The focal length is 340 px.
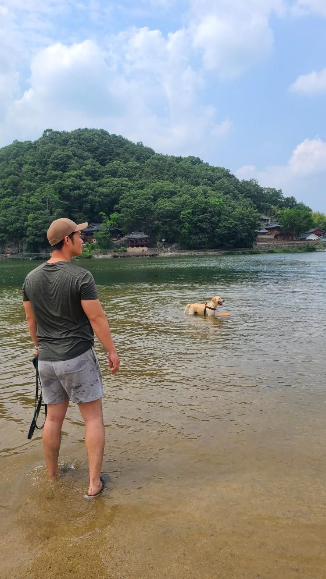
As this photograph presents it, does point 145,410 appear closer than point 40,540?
No

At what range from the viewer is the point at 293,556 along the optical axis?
2201 mm

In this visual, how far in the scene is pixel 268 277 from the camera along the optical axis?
23.5 metres

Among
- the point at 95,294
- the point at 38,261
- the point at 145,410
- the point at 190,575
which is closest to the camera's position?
the point at 190,575

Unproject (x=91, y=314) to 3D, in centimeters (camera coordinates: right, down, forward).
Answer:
(-58, 20, 271)

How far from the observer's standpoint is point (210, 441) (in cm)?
365

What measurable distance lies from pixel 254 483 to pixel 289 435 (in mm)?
952

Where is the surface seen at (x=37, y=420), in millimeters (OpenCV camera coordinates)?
(-1645, 1725, 4398)

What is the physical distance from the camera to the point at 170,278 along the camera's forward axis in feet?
81.3

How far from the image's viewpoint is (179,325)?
9.63 meters

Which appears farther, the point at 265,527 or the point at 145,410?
the point at 145,410

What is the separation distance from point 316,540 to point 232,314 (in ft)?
28.7

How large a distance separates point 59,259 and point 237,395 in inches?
129

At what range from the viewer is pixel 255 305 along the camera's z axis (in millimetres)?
12305

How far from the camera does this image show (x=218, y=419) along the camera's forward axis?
163 inches

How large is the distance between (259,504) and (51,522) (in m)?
1.63

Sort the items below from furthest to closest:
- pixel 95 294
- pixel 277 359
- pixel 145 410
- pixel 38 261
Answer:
pixel 38 261 > pixel 277 359 > pixel 145 410 > pixel 95 294

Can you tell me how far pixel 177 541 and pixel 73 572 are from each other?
698 millimetres

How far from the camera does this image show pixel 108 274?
3116cm

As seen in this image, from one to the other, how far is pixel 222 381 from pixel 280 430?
1605 millimetres

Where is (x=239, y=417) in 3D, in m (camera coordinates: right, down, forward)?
(0.95, 1.59, 4.14)

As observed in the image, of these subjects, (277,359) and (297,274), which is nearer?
(277,359)

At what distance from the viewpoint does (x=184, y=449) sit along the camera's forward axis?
3506 millimetres
